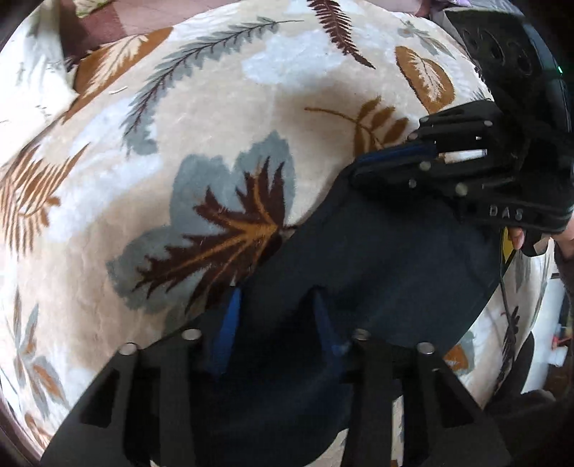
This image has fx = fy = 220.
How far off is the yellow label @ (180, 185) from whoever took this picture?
yellow label not found
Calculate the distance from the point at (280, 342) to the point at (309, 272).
4.3 centimetres
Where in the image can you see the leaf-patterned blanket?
(215, 125)
